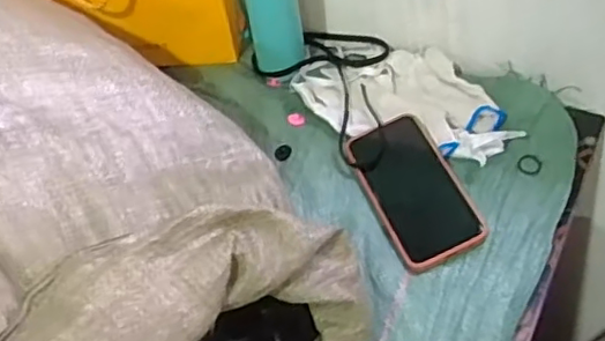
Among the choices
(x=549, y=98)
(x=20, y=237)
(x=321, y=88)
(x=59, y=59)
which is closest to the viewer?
(x=20, y=237)

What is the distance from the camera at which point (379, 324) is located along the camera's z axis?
0.56 meters

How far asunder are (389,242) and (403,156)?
97 millimetres

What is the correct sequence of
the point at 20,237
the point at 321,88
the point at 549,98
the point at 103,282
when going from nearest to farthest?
the point at 103,282 → the point at 20,237 → the point at 549,98 → the point at 321,88

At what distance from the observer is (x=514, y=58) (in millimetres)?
718

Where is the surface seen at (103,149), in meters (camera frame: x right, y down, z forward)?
(-0.159, -0.017, 0.571)

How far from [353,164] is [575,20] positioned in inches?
10.29

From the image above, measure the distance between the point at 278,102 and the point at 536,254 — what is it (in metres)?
0.30

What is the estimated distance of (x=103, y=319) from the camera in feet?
1.46

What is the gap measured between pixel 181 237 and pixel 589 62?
457 mm

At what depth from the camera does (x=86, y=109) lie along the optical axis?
0.57 metres

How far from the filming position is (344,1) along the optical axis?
2.569 ft

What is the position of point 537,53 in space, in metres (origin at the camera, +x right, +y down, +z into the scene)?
(0.243, -0.121, 0.707)

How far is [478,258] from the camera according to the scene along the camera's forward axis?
603mm

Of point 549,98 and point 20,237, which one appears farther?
point 549,98

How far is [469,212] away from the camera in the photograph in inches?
24.19

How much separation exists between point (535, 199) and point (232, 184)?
27.1cm

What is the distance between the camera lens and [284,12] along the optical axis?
742mm

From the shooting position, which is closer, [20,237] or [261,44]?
[20,237]

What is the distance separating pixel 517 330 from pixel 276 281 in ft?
0.67

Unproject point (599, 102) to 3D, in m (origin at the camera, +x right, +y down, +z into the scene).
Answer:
(0.310, -0.071, 0.709)

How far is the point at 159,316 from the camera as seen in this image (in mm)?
462

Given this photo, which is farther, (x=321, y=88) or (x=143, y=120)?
(x=321, y=88)
